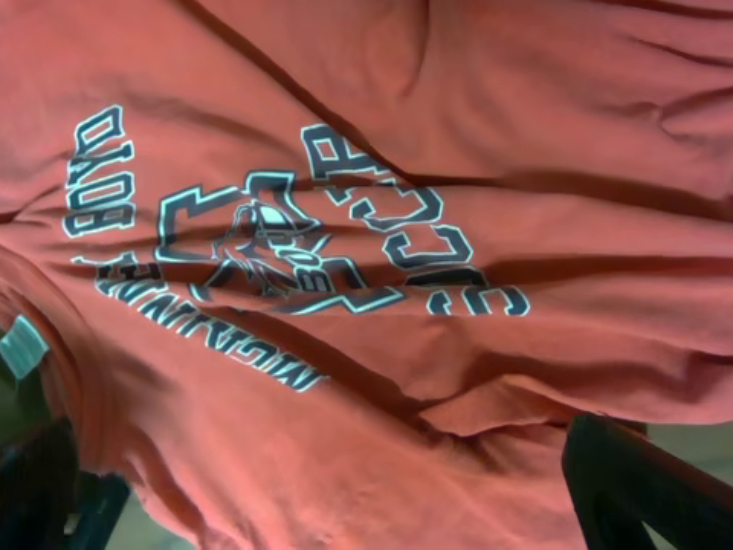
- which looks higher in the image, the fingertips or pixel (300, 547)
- The fingertips are higher in the image.
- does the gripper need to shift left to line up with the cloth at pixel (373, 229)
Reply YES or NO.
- NO
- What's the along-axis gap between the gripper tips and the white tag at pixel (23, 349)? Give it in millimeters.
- The white tag at pixel (23, 349): 221mm.
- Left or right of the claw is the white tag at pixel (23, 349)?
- Left, I think.
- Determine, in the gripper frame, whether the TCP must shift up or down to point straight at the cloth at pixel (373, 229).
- It's down in the gripper's frame.
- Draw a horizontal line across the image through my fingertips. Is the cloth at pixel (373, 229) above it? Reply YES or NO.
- YES.
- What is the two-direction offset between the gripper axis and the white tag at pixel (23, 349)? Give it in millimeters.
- The gripper should go 208mm left and 122mm down.
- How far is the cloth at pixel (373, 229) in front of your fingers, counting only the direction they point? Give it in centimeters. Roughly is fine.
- The cloth at pixel (373, 229) is 21cm ahead.
